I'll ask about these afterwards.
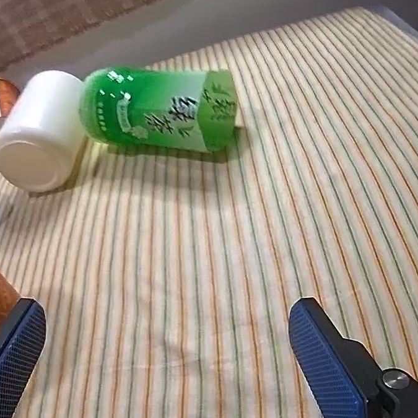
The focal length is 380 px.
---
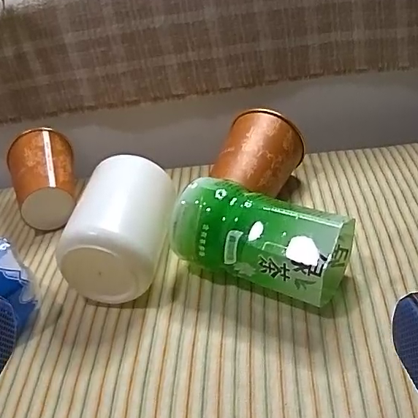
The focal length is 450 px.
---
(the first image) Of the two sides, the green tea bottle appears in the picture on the left.
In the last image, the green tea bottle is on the right.
